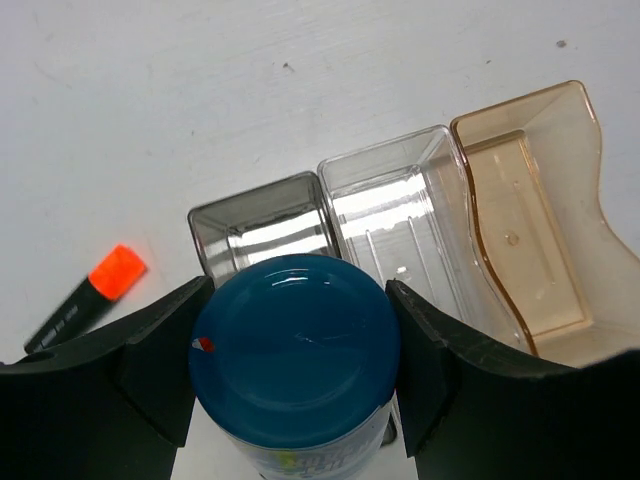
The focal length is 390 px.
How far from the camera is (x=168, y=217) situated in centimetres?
29.7

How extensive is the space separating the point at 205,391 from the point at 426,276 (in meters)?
0.212

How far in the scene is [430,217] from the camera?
286 mm

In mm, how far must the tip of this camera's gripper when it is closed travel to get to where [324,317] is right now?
41

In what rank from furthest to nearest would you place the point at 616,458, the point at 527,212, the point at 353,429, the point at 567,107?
1. the point at 527,212
2. the point at 567,107
3. the point at 353,429
4. the point at 616,458

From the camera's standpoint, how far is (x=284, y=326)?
10.9 centimetres

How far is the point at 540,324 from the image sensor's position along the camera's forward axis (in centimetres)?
27.6

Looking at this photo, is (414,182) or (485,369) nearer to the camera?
(485,369)

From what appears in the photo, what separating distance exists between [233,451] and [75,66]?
1.058 ft

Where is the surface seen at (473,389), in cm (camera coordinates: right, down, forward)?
(2.7, 2.4, 6.5)

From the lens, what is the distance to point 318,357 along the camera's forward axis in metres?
0.105

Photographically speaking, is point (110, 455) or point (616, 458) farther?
point (110, 455)

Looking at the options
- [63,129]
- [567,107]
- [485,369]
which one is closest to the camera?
[485,369]

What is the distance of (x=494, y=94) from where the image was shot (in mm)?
290

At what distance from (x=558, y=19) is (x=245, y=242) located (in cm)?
28.8

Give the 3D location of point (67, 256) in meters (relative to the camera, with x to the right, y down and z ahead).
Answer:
(-0.188, 0.010, 0.299)

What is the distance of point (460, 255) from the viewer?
28.3cm

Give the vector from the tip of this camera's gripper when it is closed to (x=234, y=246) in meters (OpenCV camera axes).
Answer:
(-0.052, -0.015, 0.139)

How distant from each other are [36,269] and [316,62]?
26.8 centimetres

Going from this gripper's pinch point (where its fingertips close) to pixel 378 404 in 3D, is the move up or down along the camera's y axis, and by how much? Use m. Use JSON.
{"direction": "down", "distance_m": 0.024}

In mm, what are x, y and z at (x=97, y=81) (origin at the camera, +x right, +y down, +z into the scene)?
(-171, -129, 309)

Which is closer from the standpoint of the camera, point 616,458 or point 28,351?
point 616,458

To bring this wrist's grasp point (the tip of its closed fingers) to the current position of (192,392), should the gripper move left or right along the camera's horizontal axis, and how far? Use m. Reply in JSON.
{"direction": "left", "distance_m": 0.032}

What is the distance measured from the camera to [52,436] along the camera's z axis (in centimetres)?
6.0

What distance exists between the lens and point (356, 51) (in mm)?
299

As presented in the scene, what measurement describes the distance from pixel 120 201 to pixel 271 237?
0.121 metres
